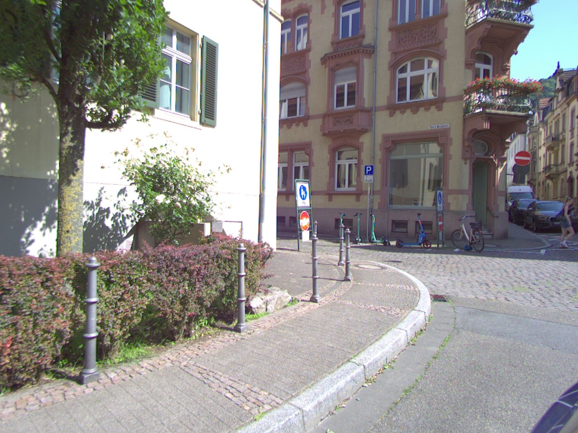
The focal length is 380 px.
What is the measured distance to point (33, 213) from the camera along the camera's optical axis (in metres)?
5.39

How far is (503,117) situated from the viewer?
611 inches

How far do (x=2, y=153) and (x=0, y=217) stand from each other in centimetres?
86

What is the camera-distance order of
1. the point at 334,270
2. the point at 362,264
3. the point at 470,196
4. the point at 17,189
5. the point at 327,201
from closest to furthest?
the point at 17,189 < the point at 334,270 < the point at 362,264 < the point at 470,196 < the point at 327,201

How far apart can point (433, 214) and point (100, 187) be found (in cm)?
1379

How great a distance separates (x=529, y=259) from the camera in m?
11.0

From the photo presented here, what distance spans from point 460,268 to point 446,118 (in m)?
8.82

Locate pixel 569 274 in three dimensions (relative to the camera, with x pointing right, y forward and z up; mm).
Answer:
(6073, 8858, -1219)

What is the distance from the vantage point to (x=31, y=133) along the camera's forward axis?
5.33 metres

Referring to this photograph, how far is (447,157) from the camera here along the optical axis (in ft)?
53.5

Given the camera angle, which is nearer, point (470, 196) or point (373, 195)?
point (470, 196)

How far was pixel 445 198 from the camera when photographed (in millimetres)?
14711

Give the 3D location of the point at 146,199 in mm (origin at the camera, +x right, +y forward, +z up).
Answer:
(-1930, 5065, 228)

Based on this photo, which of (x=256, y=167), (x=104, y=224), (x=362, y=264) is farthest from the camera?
(x=256, y=167)

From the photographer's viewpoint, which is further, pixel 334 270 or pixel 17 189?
pixel 334 270

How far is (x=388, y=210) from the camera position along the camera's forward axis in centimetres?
1744

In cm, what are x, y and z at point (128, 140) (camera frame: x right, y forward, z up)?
(-258, 601, 118)

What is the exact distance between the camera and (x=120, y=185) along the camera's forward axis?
6586mm

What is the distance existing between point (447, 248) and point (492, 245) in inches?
75.1

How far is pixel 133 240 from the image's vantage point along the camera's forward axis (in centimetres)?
732

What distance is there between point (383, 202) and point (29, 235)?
14.7 m

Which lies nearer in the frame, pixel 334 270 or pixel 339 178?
pixel 334 270

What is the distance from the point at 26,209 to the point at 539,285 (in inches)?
352
